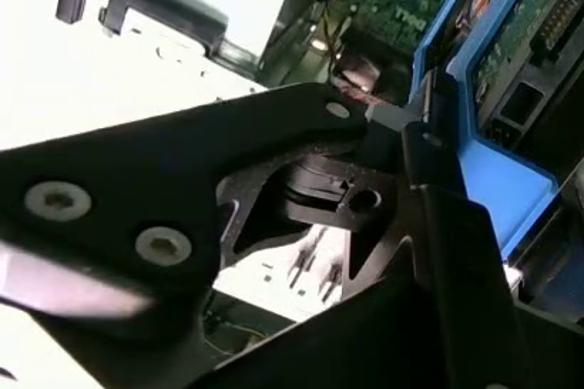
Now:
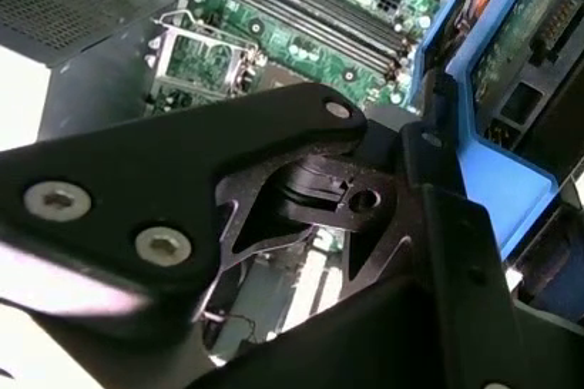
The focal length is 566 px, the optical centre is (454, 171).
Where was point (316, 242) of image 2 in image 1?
hidden
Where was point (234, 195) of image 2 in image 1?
on the gripper
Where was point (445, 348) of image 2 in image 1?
on the gripper
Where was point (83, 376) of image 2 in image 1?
on the gripper
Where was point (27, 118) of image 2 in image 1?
out of view
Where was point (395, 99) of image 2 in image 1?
out of view
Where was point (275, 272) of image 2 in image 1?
hidden
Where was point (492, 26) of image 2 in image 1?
moved
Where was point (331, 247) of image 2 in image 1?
hidden
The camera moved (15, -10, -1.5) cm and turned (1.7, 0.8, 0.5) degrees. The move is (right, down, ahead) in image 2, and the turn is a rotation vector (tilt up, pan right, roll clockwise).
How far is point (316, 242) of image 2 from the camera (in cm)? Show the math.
In image 1: hidden, so can't triangulate
Estimated depth ≈ 50.0 cm
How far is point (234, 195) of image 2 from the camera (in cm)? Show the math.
In image 1: it moves with the camera, so can't triangulate
Estimated depth ≈ 8.7 cm
